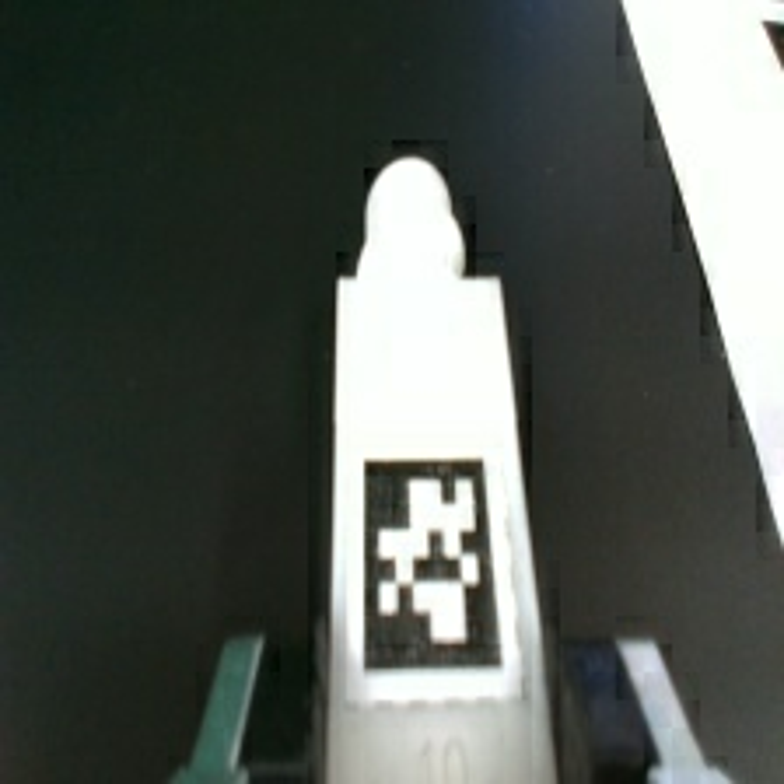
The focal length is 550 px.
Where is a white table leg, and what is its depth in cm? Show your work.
Location: (428, 456)
Opposite edges: (334, 470), (519, 470)
Span in the image = 519 − 334 = 185 px
Physical span ≈ 3.0 cm
Depth = focal length × physical span ÷ span in the image = 550 × 3.0 ÷ 185 = 8.9 cm
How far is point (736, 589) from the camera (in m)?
0.121
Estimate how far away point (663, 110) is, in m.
0.179
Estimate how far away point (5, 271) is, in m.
0.137
